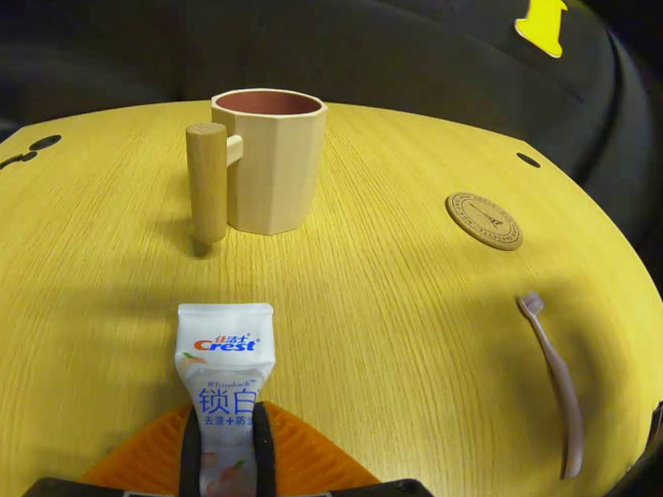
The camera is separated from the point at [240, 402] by 0.12 m.
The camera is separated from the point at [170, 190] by 0.27 m.
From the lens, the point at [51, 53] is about 0.28 m away.
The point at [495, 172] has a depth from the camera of 0.46 m.
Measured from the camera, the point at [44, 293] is 0.16 m away.
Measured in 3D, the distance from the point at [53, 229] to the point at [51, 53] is 0.41 m.
